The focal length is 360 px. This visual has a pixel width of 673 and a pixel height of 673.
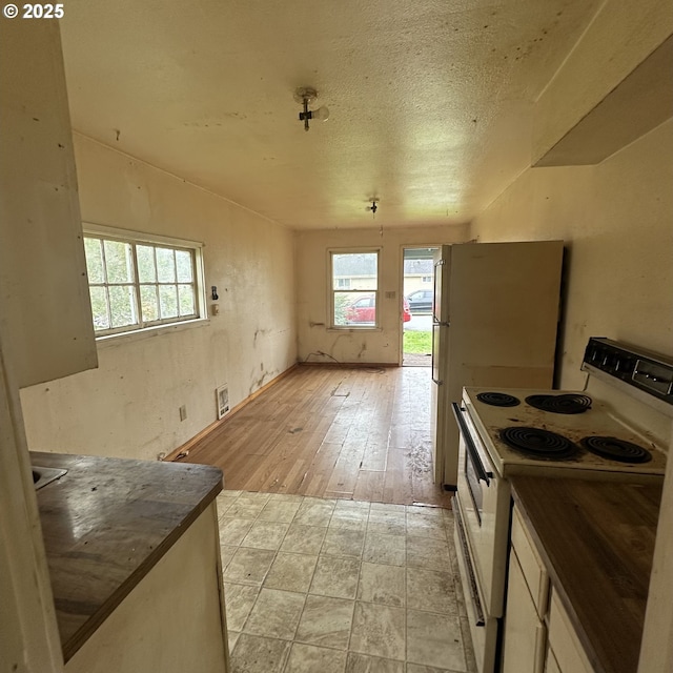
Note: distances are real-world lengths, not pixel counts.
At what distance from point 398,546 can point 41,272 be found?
80.5 inches

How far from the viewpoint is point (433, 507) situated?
2.32 m

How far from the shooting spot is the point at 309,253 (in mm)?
6102

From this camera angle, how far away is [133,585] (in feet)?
2.45

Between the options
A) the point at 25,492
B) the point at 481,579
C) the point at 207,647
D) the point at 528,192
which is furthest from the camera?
the point at 528,192

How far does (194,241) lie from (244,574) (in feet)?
8.56

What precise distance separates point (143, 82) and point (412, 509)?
2.69m

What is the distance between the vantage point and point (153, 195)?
8.84ft

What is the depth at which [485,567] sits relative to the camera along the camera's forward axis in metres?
1.22

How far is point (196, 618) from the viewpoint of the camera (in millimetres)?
1022

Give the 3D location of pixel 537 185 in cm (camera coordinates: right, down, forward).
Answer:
(143, -107, 254)

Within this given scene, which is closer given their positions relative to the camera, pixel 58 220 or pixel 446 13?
pixel 58 220

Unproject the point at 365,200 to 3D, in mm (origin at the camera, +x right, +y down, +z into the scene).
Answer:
(312, -1471, 3861)

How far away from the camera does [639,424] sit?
1355 millimetres

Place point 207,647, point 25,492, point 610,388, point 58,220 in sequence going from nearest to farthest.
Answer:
point 25,492 < point 58,220 < point 207,647 < point 610,388

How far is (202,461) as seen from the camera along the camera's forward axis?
293 centimetres

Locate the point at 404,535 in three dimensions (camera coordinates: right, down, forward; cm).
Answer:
(39, 115, 207)

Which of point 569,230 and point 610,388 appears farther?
point 569,230

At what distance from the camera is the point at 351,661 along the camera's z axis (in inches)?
54.9

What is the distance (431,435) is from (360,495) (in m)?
0.87

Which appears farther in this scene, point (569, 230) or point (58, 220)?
point (569, 230)

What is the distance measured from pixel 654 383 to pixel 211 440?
3175 mm

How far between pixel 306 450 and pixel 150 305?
174cm
